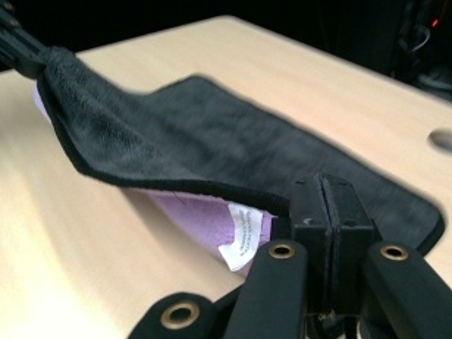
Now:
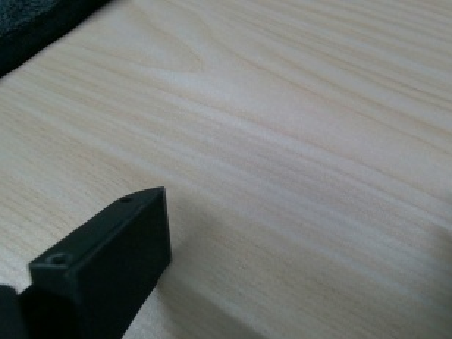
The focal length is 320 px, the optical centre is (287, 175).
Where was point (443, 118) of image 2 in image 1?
out of view
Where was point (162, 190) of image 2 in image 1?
on the gripper
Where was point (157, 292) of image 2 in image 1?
out of view
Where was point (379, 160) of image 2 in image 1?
out of view
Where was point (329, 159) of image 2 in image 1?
out of view
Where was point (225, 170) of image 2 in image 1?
out of view
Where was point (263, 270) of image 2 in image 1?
out of view
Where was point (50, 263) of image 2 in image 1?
on the gripper
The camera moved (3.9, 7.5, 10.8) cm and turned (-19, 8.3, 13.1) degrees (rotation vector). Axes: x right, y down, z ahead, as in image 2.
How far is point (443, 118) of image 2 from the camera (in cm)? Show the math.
In image 1: out of view, so can't triangulate
Estimated depth ≈ 12.3 cm
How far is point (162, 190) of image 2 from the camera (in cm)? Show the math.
In image 1: it moves with the camera, so can't triangulate
Estimated depth ≈ 7.5 cm
